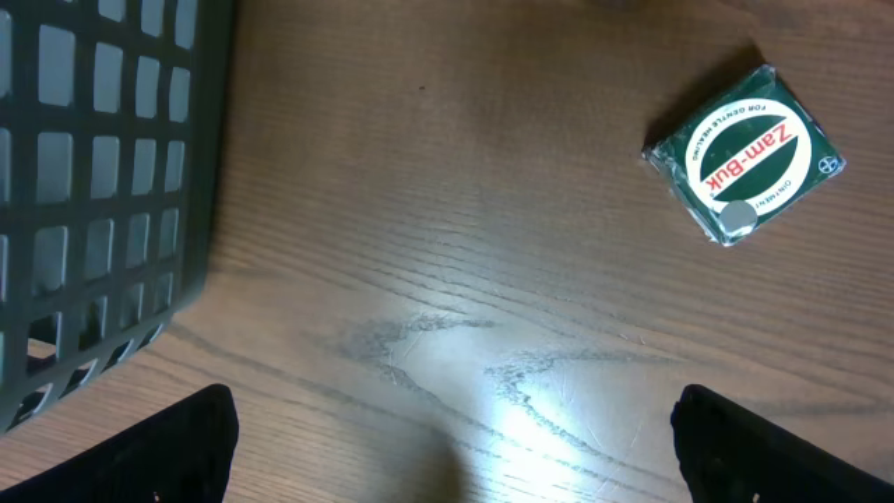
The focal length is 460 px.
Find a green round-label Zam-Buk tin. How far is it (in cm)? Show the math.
Location: (749, 154)
Edges: (708, 106), (782, 210)
Apparent size = √((782 − 708)² + (210 − 106)²) = 128 px
Real size ≈ 6.1 cm
Distance from the camera = focal length × real size / apparent size = 460 × 6.1 / 128 = 21.9 cm
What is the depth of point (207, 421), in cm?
8.6
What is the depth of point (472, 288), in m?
0.274
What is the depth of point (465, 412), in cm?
28.8
